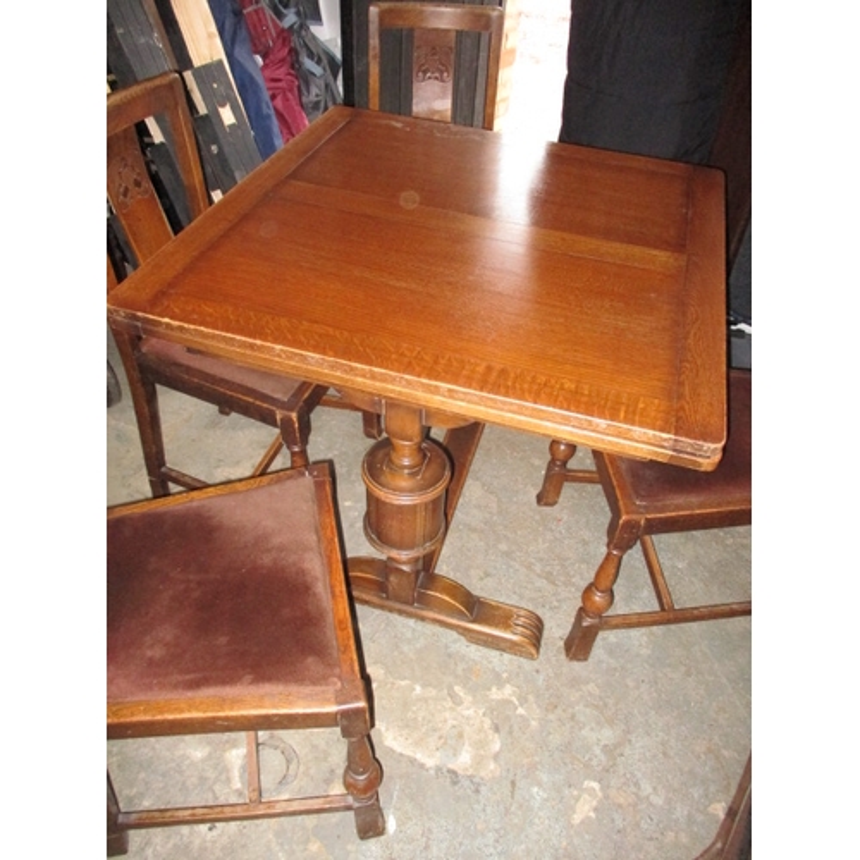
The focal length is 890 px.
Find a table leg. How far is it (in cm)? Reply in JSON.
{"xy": [422, 535], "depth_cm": 158.4}
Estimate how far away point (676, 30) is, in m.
2.018
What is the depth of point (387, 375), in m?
1.153
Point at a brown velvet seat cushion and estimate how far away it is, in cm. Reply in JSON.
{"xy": [219, 597], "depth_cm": 125.9}
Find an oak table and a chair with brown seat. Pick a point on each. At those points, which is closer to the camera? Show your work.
Oak table: pixel (460, 313), depth ~ 124.3 cm
Chair with brown seat: pixel (145, 245), depth ~ 156.0 cm
Depths: 124.3 < 156.0
Closer: oak table
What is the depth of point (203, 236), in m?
1.345
